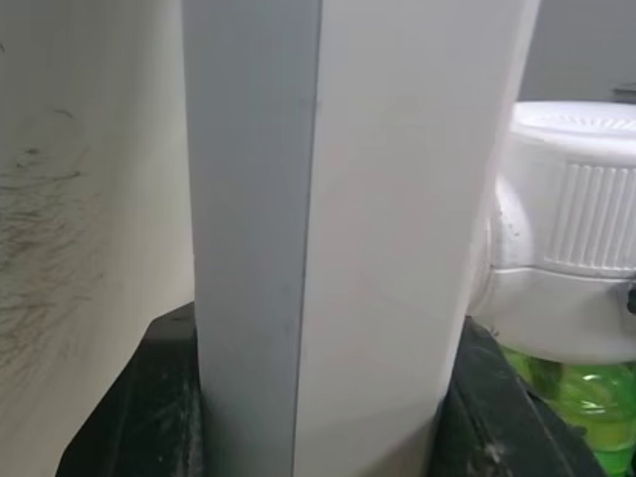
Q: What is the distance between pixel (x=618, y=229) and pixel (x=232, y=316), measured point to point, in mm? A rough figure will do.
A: 63 millimetres
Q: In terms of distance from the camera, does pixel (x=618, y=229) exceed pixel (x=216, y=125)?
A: yep
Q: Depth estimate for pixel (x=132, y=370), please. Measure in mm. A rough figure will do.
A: 69 millimetres
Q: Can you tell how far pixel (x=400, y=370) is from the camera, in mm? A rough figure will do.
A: 64 millimetres
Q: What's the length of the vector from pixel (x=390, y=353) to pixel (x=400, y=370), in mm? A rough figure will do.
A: 3 millimetres
